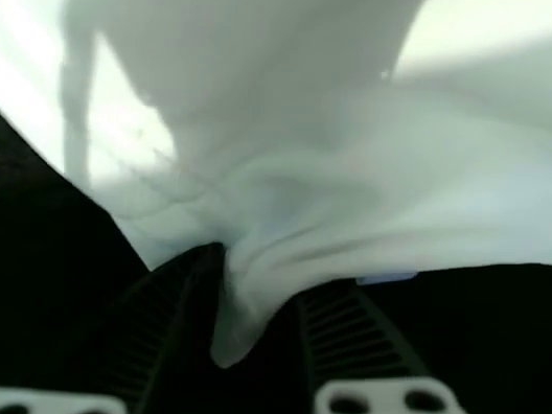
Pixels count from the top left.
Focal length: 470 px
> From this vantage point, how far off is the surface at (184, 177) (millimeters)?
151 mm
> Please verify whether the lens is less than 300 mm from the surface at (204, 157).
yes
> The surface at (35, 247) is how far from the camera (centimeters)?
13.8 cm
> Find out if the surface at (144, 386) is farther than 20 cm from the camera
no
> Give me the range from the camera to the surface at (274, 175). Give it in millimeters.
153 mm
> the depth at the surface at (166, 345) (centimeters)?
11.1 cm
